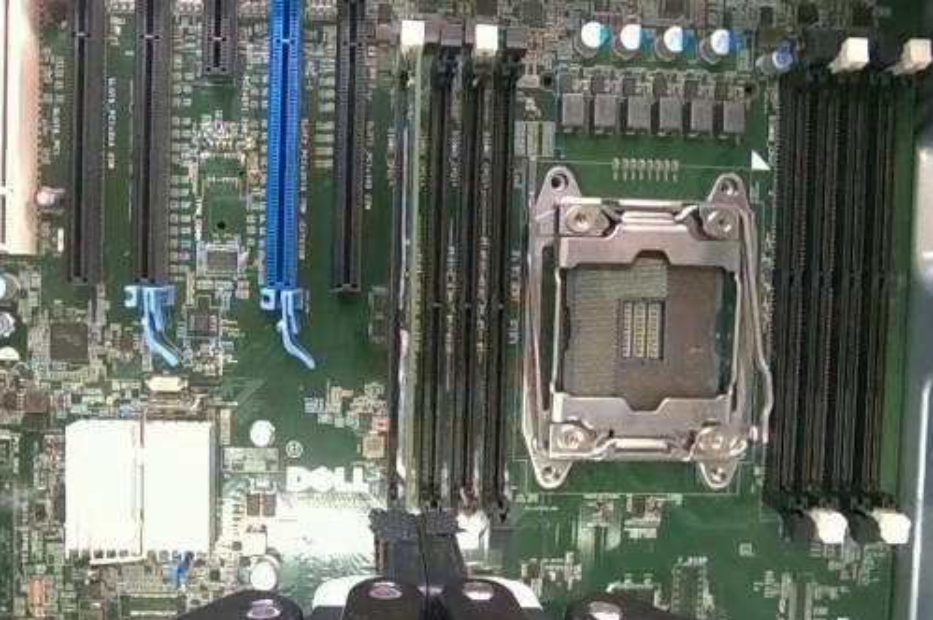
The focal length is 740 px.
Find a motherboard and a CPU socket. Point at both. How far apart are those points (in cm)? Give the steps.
Motherboard: at (468, 187), depth: about 23.5 cm
CPU socket: at (645, 368), depth: about 23.8 cm
Gap in the image plane: about 8.2 cm
Depth gap = 23.8 - 23.5 = 0.3 cm
Total distance = sqrt(gap in the image plane^2 + depth gap^2) = sqrt(8.2^2 + 0.3^2) = 8.2 cm
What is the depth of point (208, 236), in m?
0.234
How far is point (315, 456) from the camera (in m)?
0.237
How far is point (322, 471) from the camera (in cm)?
23.8
